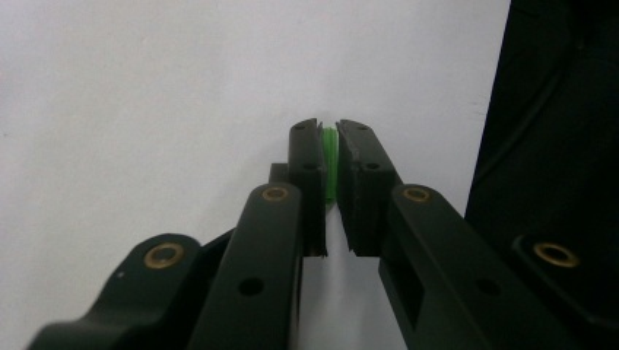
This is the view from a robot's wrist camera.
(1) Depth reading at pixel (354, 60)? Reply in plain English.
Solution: Depth: 12 cm.
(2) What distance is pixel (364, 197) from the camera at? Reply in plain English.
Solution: Its depth is about 8 cm.
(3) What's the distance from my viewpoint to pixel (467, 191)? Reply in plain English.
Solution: It's about 12 cm away.
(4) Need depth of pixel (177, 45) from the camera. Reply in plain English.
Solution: Around 11 cm.
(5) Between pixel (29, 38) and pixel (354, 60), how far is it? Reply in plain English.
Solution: Just about 11 cm.
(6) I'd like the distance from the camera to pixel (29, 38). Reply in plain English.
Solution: 11 cm.
